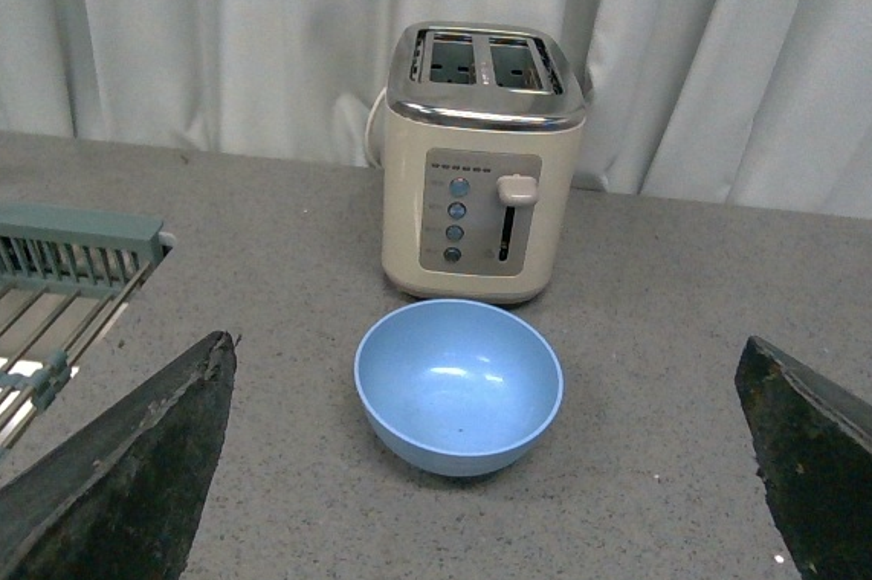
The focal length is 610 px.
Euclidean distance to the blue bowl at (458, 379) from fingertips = 14 inches
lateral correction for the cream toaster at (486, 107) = Right
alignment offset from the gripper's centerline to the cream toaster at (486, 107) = Right by 1 inch / down by 3 inches
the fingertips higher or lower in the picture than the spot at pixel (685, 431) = Higher
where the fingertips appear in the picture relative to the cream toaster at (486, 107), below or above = Below
